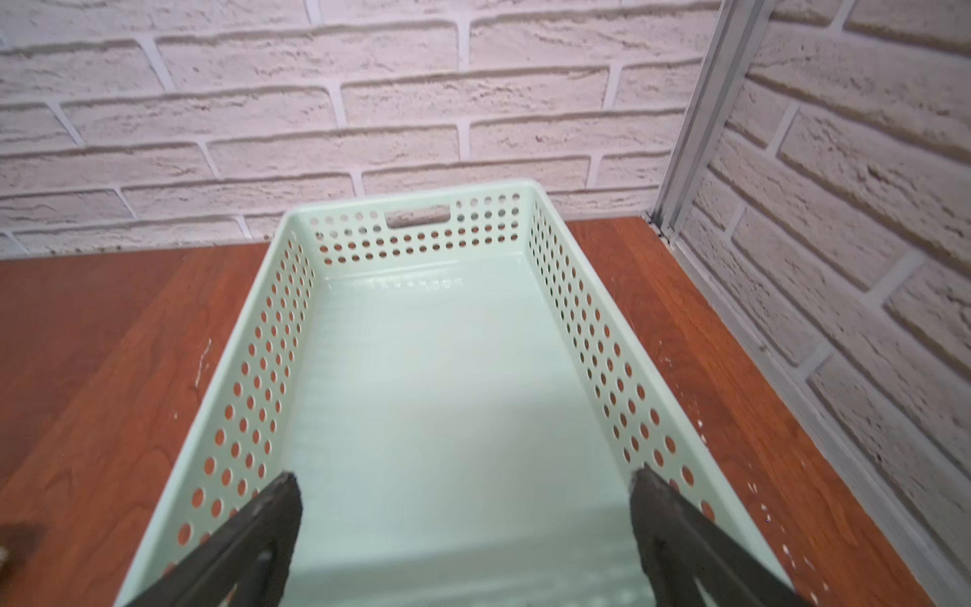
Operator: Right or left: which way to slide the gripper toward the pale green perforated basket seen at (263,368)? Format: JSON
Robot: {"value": "left"}
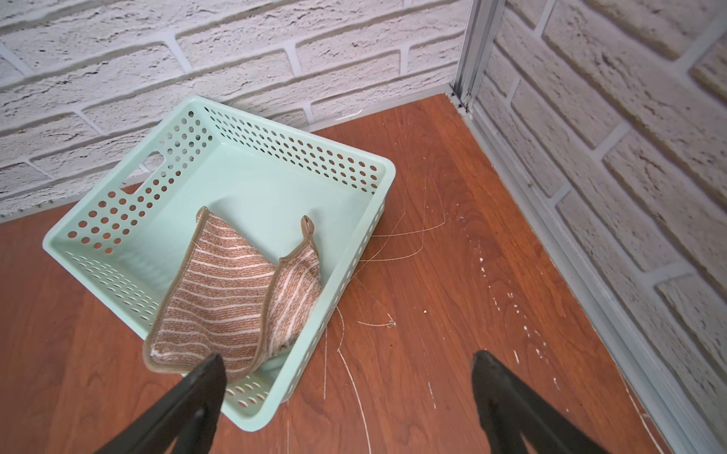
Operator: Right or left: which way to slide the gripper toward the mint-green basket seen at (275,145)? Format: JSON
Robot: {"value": "left"}
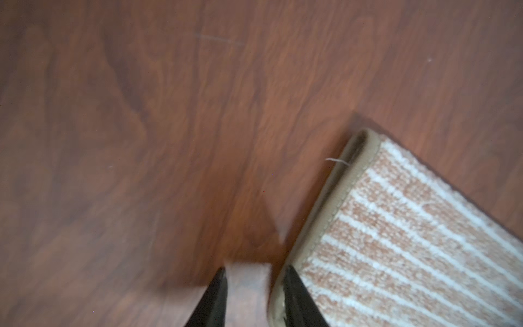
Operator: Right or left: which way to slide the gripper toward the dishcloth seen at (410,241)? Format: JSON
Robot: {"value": "right"}
